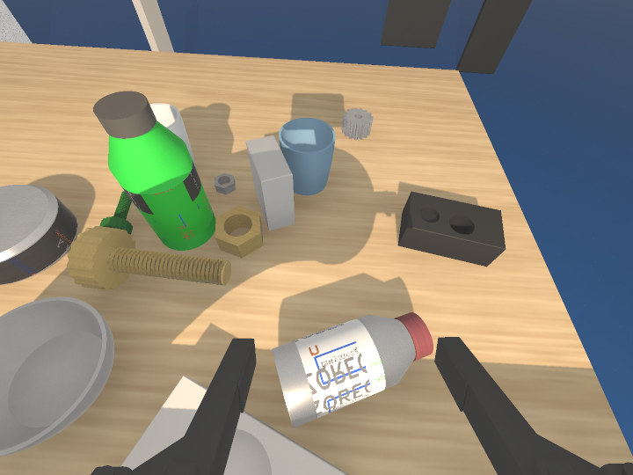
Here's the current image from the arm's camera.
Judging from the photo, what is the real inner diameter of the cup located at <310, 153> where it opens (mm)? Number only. 48
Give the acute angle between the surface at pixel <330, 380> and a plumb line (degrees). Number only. 67
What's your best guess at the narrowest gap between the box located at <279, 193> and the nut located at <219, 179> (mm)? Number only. 22
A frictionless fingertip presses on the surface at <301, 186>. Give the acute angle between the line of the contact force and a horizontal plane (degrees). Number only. 6
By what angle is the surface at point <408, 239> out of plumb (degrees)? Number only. 0
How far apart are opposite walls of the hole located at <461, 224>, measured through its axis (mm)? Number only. 22
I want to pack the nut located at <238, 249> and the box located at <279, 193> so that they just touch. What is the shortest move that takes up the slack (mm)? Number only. 5
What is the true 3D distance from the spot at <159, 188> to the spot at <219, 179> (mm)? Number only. 106
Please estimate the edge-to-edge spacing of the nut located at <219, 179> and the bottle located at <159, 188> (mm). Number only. 23
